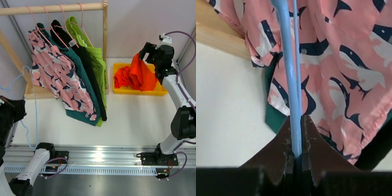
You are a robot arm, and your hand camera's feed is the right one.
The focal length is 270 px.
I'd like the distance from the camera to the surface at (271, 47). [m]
The surface at (271, 47) sits about 0.536m away.
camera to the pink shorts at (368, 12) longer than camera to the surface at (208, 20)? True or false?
false
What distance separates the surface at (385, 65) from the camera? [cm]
The camera is 37.8cm from the surface at (385, 65).
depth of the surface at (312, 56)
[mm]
Roughly 554mm.
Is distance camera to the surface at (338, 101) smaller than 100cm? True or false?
true
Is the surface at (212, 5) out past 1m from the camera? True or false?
false
